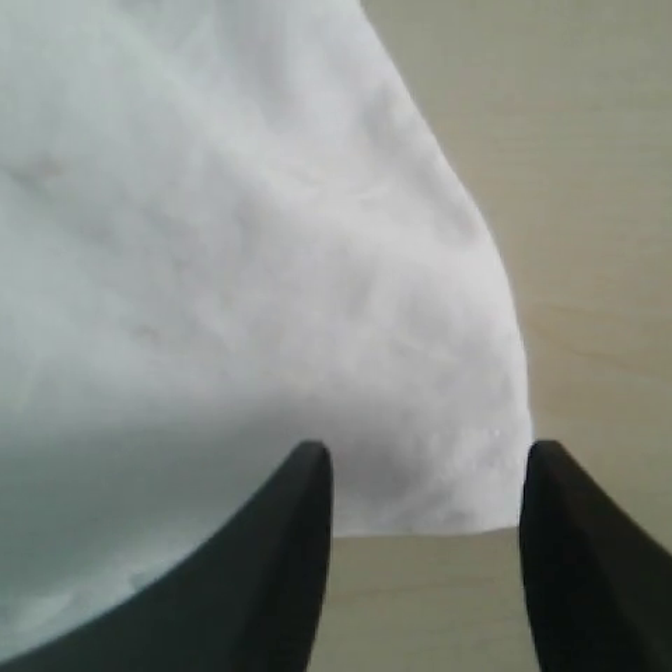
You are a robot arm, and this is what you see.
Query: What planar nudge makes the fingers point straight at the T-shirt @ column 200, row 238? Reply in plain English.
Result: Lining the jaws up with the T-shirt @ column 200, row 238 requires a translation of 5.1 cm left and 3.2 cm up.
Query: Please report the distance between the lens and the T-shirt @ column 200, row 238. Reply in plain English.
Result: The camera's distance to the T-shirt @ column 200, row 238 comes out to 15.4 cm.
